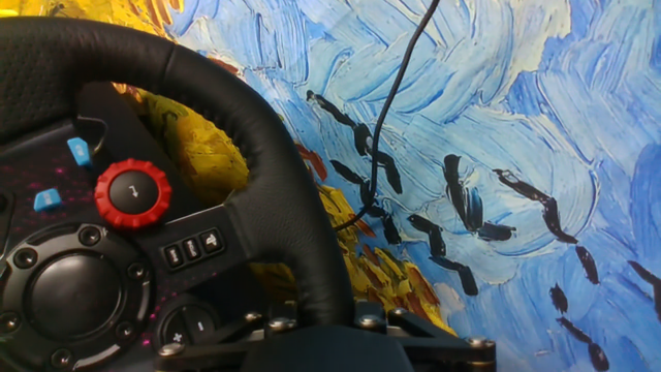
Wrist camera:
**Question:** Estimate depth: point 596,61. Tell me briefly.
**Answer:** Around 11.5 in.

**Question:** Can you tell if point 395,129 is more than 20 in away from the camera?
**Answer:** no

**Question:** Work out how far point 522,147 is from the camera's viewpoint. Tell me briefly.
**Answer:** 12.3 in.

**Question:** If I'm looking through this camera, how far away is point 168,100? Tell me briefly.
**Answer:** That's 14.5 in.

**Question:** What's the z-distance of point 558,242 from the camera? Tell me briefly.
**Answer:** 12.6 in or so.

**Question:** Give the depth of point 555,231 relative to the camera. Tell me briefly.
**Answer:** I'd say 12.5 in.

**Question:** What depth does the camera see point 611,228 at? Tell me briefly.
**Answer:** The depth is 12.2 in.

**Question:** Distance of point 168,100 relative to point 522,147? Tell me briefly.
**Answer:** It's about 10.4 in.

